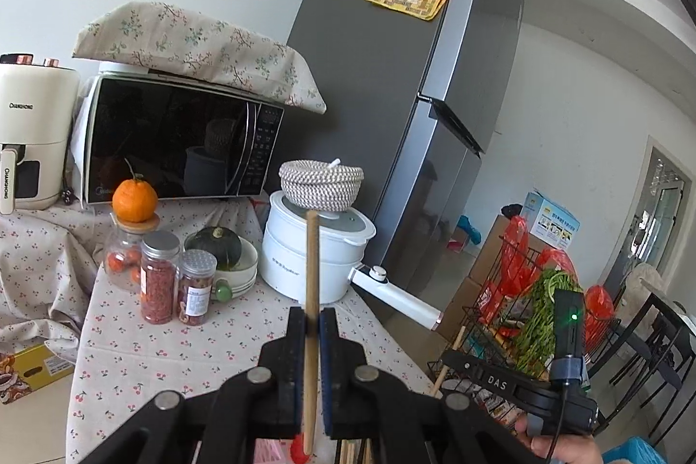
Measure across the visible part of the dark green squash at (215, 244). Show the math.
Real size ≈ 9.6 cm
Edge pixels: (197, 233), (239, 259)
Size in pixels = √((239 - 197)² + (259 - 233)²) = 49 px
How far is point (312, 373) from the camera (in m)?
0.132
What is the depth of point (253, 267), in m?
0.551
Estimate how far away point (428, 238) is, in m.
1.038
